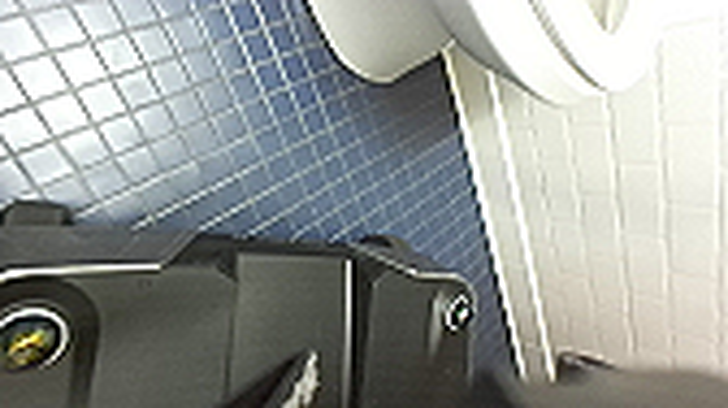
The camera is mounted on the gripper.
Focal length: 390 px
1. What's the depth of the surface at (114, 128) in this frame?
roughly 58.0 cm
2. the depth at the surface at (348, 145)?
roughly 81.6 cm
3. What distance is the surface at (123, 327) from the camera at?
roughly 34.3 cm
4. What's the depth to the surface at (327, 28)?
roughly 73.6 cm
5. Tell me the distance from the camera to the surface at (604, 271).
roughly 88.5 cm
